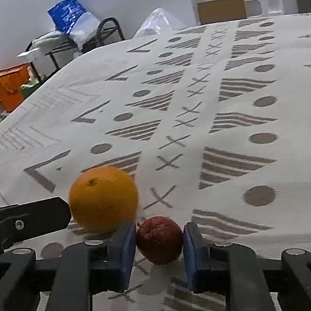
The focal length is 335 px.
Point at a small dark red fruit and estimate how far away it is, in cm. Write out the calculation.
Pixel: (158, 238)
Edges: (159, 216), (159, 265)
Span in the image = 265 - 216 = 49 px
Physical span ≈ 2.0 cm
Distance from the camera = focal length × physical span / span in the image = 335 × 2.0 / 49 = 13.7 cm
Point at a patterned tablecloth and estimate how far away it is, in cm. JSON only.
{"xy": [242, 104], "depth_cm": 25.9}
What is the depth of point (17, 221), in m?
0.143
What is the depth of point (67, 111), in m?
0.357
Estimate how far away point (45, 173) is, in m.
0.266
